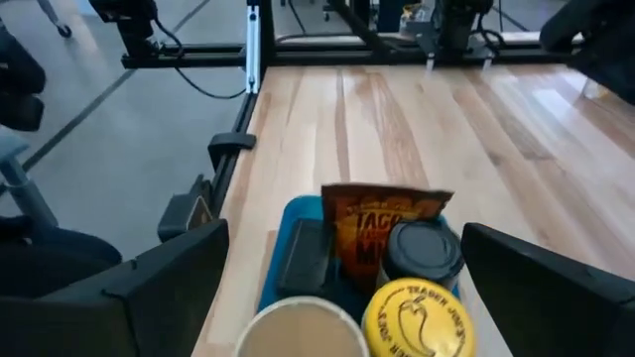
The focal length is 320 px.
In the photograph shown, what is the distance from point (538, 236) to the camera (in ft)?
1.03

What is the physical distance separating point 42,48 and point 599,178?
423.7 centimetres

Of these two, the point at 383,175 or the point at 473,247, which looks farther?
the point at 383,175

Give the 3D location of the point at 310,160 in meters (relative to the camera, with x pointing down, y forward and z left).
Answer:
(-0.026, 0.410, 0.010)

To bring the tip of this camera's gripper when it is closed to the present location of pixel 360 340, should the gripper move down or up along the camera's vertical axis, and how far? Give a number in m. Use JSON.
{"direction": "down", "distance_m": 0.050}

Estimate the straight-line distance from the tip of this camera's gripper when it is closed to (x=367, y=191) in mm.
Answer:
92

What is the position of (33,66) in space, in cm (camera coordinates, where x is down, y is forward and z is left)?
(-10.4, 29.3, 26.1)

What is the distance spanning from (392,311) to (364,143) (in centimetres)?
31.0

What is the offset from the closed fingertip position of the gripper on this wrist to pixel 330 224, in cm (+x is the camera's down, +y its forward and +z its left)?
(1.2, 11.5, 0.2)

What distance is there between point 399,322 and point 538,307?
0.08 meters

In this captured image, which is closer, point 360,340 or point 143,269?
point 143,269

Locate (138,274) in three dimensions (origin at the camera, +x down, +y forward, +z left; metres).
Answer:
(0.020, 0.067, 0.038)

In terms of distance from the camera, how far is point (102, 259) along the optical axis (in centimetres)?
65.6

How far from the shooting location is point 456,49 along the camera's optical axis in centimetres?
60.8

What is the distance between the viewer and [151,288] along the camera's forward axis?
65 mm

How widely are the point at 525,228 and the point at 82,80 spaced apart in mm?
3149

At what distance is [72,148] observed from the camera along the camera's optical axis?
6.106ft

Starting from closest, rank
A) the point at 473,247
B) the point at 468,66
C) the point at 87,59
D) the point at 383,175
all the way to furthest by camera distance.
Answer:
1. the point at 473,247
2. the point at 383,175
3. the point at 468,66
4. the point at 87,59

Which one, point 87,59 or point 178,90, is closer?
point 178,90

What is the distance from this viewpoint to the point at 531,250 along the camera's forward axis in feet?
0.26

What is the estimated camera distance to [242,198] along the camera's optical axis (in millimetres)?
362

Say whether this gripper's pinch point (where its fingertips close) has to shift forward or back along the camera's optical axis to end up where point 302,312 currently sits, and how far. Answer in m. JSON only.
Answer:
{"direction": "forward", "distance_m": 0.039}

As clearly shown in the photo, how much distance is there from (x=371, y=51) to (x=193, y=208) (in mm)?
488

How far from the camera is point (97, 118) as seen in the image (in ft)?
6.91

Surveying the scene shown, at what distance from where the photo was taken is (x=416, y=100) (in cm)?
51.9

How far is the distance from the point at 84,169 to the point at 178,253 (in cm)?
204.7

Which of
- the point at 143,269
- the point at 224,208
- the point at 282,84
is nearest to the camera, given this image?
the point at 143,269
